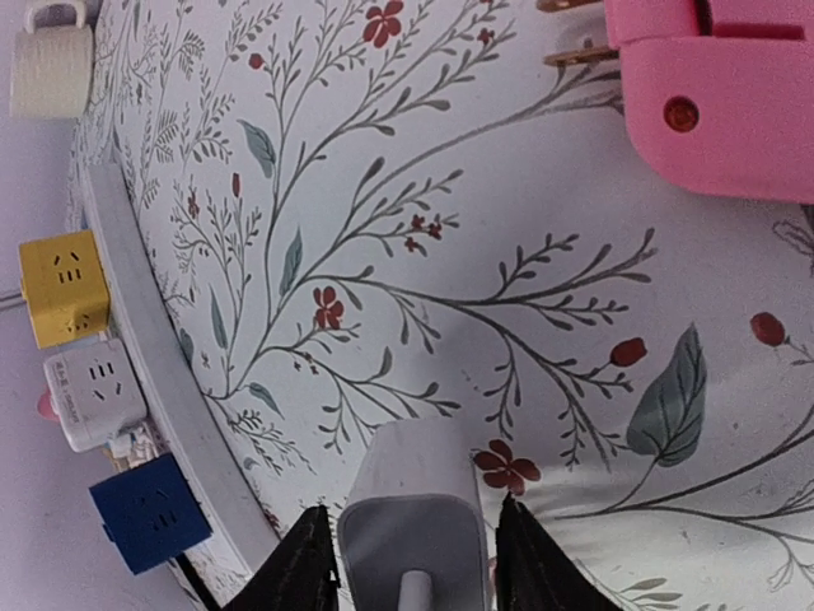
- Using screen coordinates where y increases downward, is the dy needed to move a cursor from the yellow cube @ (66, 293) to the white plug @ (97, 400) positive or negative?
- Positive.
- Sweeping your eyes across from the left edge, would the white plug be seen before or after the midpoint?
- Before.
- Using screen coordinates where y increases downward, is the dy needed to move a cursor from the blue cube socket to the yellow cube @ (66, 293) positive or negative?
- Negative.
